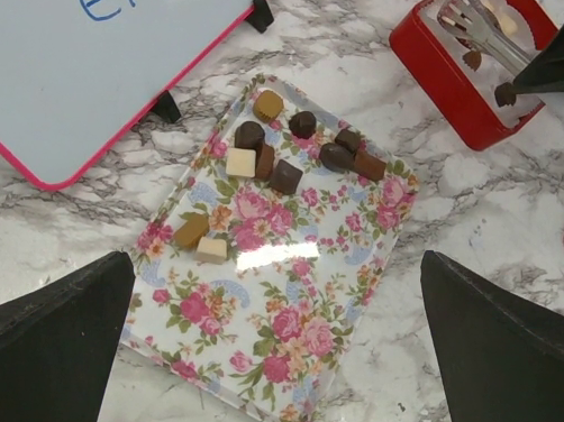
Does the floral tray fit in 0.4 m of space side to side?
yes
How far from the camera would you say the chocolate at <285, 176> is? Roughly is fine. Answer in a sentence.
Its depth is about 0.47 m.
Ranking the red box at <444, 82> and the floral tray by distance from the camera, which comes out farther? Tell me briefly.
The red box, I'd say.
